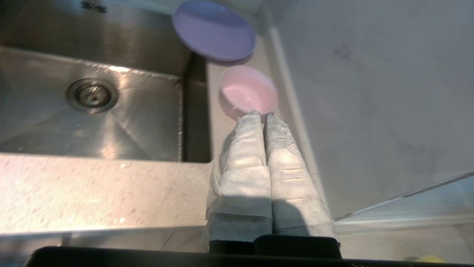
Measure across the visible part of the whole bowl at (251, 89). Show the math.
Physical size ≈ 12.4 cm
Opposite edges: (221, 85), (277, 94)
Size in pixels = √((277 − 221)² + (94 − 85)²) = 57 px
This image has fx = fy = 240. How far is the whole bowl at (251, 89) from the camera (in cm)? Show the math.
Depth = focal length × physical size / size in pixels = 240 × 12.4 / 57 = 52.2 cm
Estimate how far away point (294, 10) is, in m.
0.556
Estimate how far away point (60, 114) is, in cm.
60.2
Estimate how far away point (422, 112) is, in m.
0.273
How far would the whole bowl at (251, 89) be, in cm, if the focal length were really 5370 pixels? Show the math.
Depth = focal length × physical size / size in pixels = 5370 × 12.4 / 57 = 1168.2 cm
